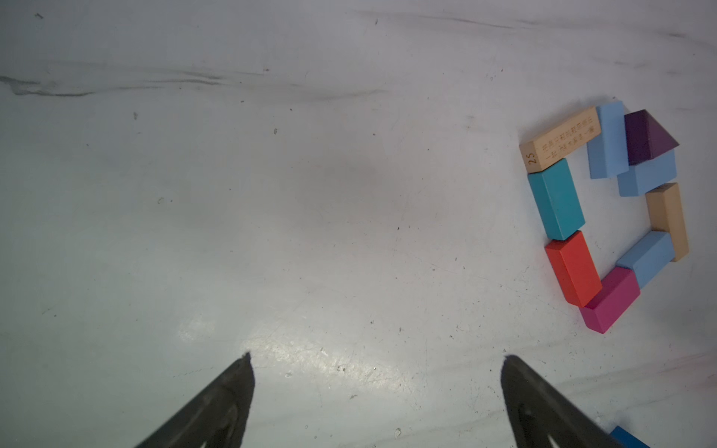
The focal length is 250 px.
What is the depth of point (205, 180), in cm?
14.9
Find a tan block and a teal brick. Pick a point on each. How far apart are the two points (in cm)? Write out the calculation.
Tan block: pixel (543, 151), depth ≈ 20.3 cm
Teal brick: pixel (551, 182), depth ≈ 20.7 cm
Difference across the image ≈ 2.4 cm
Depth difference = 20.7 - 20.3 = 0.4 cm
Total distance = √(difference across the image² + depth difference²) = √(2.4² + 0.4²) = 2.4 cm
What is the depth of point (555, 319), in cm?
23.9
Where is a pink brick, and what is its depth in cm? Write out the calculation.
Location: (603, 310)
Edges: (586, 325), (634, 272)
Apparent size = √((634 - 586)² + (325 - 272)²) = 72 px
Real size ≈ 6.5 cm
Depth = focal length × real size / apparent size = 250 × 6.5 / 72 = 22.6 cm
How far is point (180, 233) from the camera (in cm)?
14.7
